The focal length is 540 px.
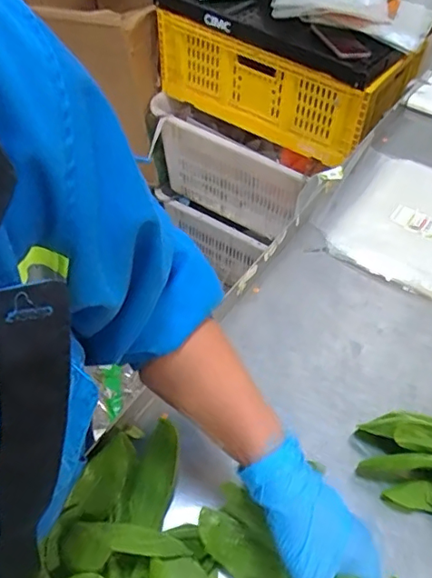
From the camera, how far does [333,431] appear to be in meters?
0.601

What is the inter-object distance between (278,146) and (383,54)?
34.7cm

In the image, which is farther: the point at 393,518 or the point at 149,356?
the point at 393,518

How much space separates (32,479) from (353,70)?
44.35 inches

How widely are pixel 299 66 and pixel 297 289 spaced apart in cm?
72.6

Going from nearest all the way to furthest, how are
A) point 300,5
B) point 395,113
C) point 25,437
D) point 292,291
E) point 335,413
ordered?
point 25,437
point 335,413
point 292,291
point 395,113
point 300,5

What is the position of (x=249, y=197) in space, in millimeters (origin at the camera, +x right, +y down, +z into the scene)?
(95, -254, 1526)

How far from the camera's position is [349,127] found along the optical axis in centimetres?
127.1

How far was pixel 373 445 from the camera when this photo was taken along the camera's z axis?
0.582 m

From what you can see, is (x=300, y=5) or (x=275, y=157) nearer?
(x=300, y=5)

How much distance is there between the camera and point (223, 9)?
1.343 metres

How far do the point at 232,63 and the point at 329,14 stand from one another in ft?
0.841

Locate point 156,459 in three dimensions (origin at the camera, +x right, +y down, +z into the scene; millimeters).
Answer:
(-61, 174, 544)

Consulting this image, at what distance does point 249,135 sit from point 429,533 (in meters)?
1.181

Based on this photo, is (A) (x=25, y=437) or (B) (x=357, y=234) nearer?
(A) (x=25, y=437)

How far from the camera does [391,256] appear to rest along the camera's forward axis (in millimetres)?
758

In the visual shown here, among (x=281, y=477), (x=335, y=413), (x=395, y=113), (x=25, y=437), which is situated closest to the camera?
(x=25, y=437)

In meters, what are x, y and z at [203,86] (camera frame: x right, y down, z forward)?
(-0.030, -0.533, 1.474)

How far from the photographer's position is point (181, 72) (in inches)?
58.48

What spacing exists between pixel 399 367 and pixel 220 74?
103.5 cm

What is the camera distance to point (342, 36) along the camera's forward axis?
1250 mm

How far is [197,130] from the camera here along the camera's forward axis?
4.770 ft

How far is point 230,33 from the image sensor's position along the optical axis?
1.325 m
